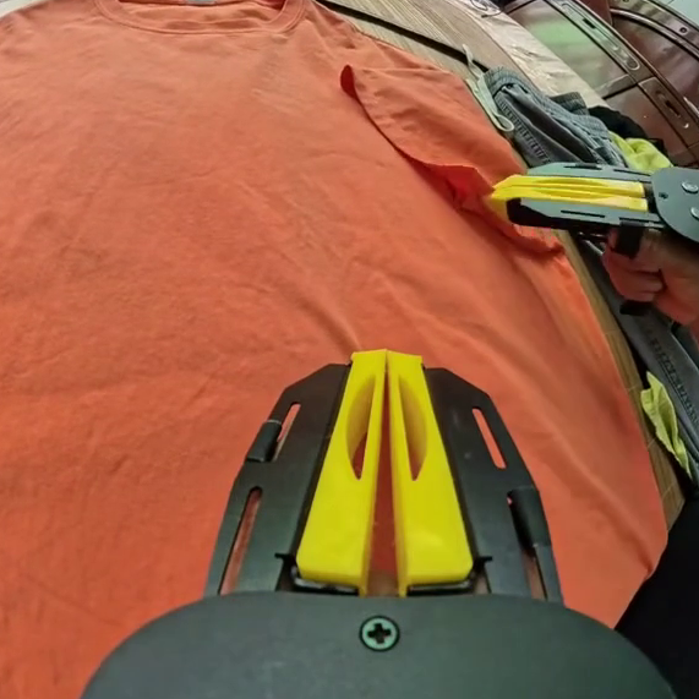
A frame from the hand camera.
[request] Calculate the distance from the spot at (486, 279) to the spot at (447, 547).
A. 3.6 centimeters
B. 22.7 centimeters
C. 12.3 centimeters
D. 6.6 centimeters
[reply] B
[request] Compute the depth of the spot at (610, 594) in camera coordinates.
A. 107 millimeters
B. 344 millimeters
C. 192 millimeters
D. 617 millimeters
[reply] C
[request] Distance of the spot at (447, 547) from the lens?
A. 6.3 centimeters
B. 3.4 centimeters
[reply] A
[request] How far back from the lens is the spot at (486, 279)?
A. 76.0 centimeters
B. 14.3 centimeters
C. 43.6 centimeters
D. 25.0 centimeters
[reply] D
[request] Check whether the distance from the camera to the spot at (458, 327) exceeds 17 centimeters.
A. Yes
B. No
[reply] A
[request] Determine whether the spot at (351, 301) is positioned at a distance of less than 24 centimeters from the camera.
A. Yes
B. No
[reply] A
